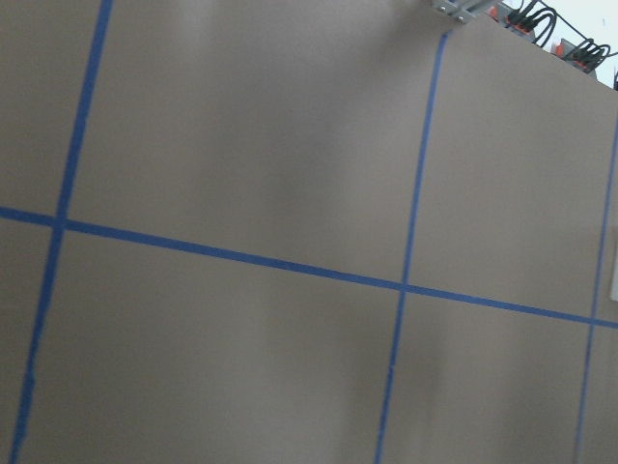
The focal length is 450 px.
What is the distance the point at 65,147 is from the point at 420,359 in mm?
419

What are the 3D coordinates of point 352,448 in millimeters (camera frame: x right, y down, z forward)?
(45, 221, 466)

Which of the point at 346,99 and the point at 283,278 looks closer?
the point at 283,278

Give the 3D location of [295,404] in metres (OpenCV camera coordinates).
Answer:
(-0.014, 0.171, 0.453)

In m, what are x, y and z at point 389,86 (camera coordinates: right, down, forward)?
(0.092, -0.170, 0.517)

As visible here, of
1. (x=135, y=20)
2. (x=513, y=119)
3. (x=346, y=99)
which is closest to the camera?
(x=135, y=20)

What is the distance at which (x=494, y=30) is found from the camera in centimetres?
56.7

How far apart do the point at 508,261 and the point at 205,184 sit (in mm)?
366

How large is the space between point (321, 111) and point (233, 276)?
202mm

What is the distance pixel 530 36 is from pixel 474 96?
5.06 inches

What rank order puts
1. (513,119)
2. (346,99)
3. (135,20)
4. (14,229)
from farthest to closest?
(513,119)
(346,99)
(135,20)
(14,229)

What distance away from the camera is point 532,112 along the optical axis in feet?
1.879

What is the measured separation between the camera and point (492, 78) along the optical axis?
0.560 meters

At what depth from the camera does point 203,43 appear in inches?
18.06

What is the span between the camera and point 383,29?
1.710 feet

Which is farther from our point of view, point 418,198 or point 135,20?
point 418,198

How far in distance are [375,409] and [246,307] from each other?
176mm

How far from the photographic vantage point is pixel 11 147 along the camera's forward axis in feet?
1.316

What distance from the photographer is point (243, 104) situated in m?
0.466

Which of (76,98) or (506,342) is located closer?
(76,98)

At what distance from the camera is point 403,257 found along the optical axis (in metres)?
0.502

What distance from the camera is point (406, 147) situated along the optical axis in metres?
0.516

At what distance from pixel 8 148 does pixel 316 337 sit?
1.111ft
